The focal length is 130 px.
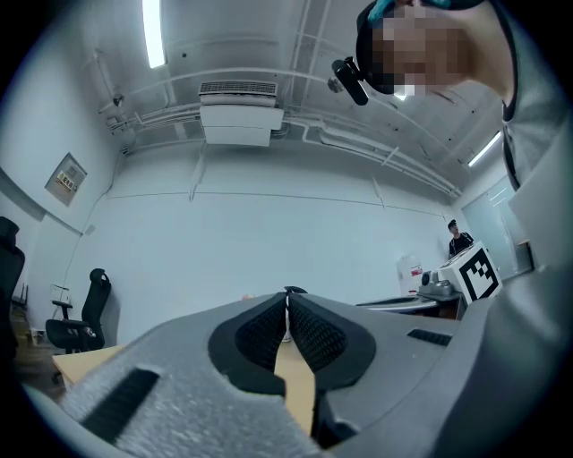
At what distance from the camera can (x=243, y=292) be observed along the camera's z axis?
1064mm

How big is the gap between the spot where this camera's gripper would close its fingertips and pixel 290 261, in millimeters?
1165

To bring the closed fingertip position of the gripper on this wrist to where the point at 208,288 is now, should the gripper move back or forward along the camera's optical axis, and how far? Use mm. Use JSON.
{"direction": "forward", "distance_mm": 917}

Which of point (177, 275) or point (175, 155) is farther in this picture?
point (175, 155)

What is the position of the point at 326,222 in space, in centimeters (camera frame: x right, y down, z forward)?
(46.1, -4.7, 148.9)

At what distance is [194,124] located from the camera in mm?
1641

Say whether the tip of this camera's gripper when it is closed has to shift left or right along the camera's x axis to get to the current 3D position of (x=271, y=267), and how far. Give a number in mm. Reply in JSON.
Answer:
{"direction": "left", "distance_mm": 133}

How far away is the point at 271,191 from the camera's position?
1.567 m

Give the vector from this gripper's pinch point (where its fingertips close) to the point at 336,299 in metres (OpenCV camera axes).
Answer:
(0.468, 0.632, 1.026)

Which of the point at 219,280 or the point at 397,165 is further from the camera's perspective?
the point at 397,165

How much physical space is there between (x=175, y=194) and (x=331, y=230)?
188.7cm

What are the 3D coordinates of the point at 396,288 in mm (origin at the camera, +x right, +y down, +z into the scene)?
(1297, 730, 1242)

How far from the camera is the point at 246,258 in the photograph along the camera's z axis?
3.926 feet

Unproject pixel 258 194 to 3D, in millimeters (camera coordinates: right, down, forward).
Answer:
(-315, -370, 1525)

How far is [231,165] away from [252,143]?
41.9 centimetres

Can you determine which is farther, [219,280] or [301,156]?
[301,156]

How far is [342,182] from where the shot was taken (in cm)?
184.3

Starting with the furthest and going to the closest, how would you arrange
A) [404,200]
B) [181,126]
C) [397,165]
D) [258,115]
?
[404,200] > [397,165] > [181,126] > [258,115]

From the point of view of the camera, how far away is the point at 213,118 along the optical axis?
4.063ft

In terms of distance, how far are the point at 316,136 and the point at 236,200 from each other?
1.361 meters

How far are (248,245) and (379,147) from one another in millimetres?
2149

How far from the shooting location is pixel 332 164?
199.7 centimetres

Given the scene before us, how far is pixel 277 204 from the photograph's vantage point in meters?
1.498

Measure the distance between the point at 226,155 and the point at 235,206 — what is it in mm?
971

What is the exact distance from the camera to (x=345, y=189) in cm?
178.3

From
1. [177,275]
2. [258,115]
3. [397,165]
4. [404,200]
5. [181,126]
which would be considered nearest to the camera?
[177,275]

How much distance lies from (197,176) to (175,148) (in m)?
0.962
